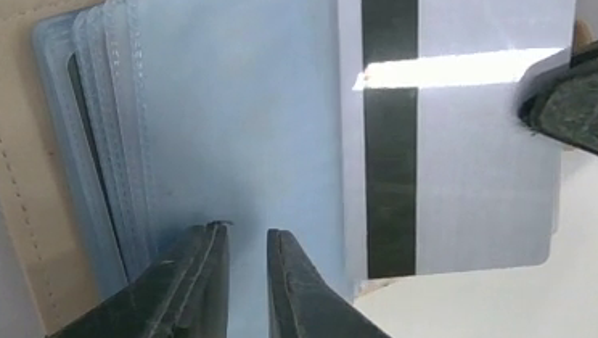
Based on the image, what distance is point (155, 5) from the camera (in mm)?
132

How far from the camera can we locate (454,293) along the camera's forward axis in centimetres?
23.7

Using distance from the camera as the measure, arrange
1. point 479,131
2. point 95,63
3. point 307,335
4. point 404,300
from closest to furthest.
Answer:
point 307,335 → point 95,63 → point 479,131 → point 404,300

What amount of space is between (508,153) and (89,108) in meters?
0.10

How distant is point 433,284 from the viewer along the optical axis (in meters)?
0.23

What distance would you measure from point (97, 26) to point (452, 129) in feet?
0.29

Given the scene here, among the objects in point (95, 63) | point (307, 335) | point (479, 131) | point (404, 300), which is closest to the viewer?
point (307, 335)

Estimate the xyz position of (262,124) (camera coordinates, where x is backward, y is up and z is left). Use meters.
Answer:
(-0.153, 0.010, 0.008)

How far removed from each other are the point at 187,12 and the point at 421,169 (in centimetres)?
7.1

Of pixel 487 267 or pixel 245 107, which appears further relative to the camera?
pixel 487 267

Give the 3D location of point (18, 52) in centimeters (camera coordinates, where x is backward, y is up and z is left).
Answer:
(-12.8, 2.2, 5.3)

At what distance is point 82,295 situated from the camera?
14.6 cm

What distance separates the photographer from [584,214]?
276mm

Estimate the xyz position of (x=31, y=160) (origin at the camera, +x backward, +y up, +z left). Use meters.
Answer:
(-0.133, 0.002, 0.052)

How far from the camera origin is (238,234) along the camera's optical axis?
159 millimetres

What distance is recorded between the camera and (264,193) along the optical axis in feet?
0.52

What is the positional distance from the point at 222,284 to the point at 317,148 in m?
0.04

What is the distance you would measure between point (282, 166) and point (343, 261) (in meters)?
0.04

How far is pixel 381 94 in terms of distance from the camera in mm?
164

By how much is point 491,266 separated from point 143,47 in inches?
4.28

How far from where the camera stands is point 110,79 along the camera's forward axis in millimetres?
133

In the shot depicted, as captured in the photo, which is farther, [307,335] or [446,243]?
[446,243]
